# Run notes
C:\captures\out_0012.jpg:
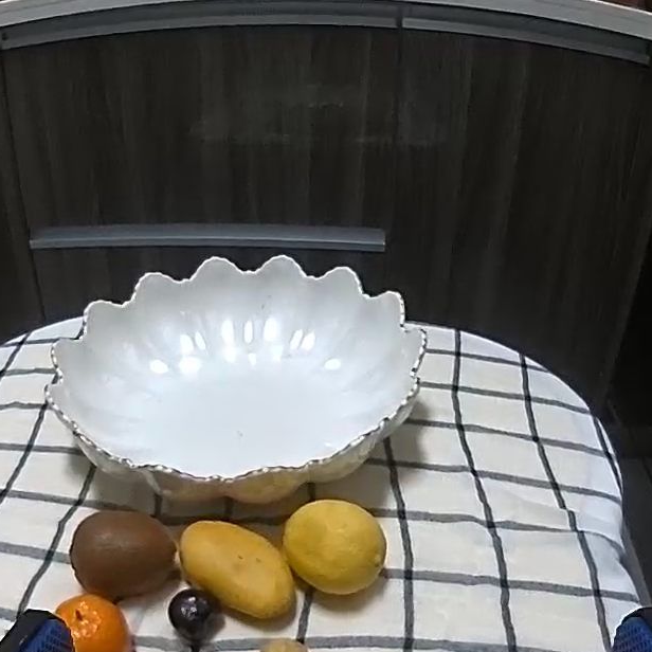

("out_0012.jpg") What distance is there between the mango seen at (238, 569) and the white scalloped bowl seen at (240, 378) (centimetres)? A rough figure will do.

roughly 23 centimeters

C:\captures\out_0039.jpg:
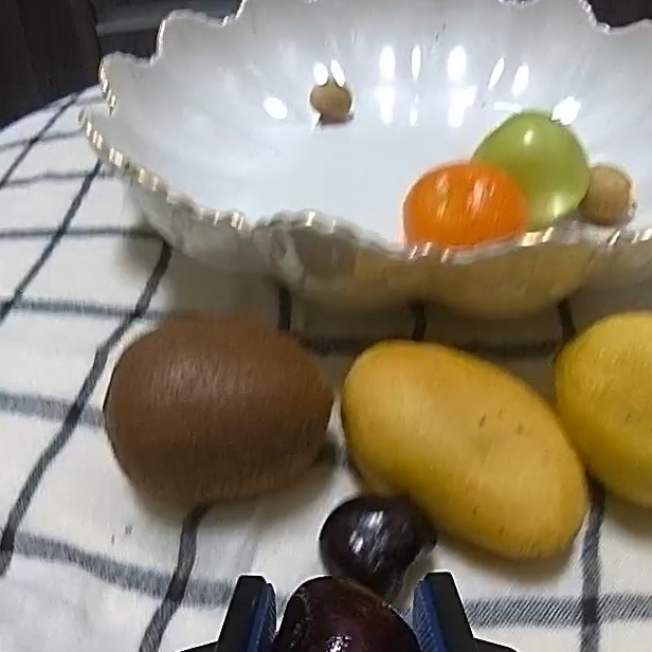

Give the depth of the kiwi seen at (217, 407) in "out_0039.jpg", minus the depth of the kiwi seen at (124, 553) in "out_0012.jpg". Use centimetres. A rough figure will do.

-19 centimeters

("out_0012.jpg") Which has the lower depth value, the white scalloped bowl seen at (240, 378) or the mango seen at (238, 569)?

the mango

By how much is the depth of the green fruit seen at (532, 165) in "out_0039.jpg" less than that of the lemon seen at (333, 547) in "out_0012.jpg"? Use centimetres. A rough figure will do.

13 centimeters

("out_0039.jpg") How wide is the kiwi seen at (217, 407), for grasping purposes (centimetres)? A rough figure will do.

roughly 6 centimeters

